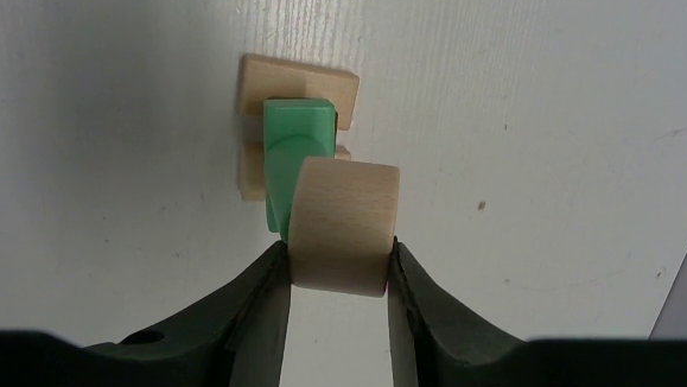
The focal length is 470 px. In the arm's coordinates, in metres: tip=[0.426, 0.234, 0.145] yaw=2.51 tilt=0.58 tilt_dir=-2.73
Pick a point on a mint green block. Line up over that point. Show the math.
Mint green block: pixel (300, 126)
Where the gripper would land: (340, 251)
Error right in the image ~ 0.002 m
Error up in the image ~ 0.024 m
Image right, in the arm's axes = (cos(yaw), sin(yaw)) = (cos(2.51), sin(2.51)) = (-0.807, 0.590)
Image up, in the arm's axes = (-sin(yaw), cos(yaw)) = (-0.590, -0.807)
Move = error right * image right + error up * image up = 0.002 * (-0.807, 0.590) + 0.024 * (-0.590, -0.807) = (-0.016, -0.018) m
Target = tip + move = (0.426, 0.234) + (-0.016, -0.018) = (0.410, 0.216) m
Distance to move = sqrt((-0.016)**2 + (-0.018)**2) = 0.024 m
Lined up before the move (within 0.02 m)? 0.024 >= 0.02, so no
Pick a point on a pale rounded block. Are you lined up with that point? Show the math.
Pale rounded block: pixel (342, 227)
Where the gripper would land: (340, 251)
Error right in the image ~ -0.002 m
Error up in the image ~ 0.015 m
Image right, in the arm's axes = (cos(yaw), sin(yaw)) = (cos(2.51), sin(2.51)) = (-0.807, 0.590)
Image up, in the arm's axes = (-sin(yaw), cos(yaw)) = (-0.590, -0.807)
Move = error right * image right + error up * image up = -0.002 * (-0.807, 0.590) + 0.015 * (-0.590, -0.807) = (-0.007, -0.013) m
Target = tip + move = (0.426, 0.234) + (-0.007, -0.013) = (0.419, 0.221) m
Distance to move = sqrt((-0.007)**2 + (-0.013)**2) = 0.015 m
Lined up (within 0.02 m)? 0.015 < 0.02, so yes
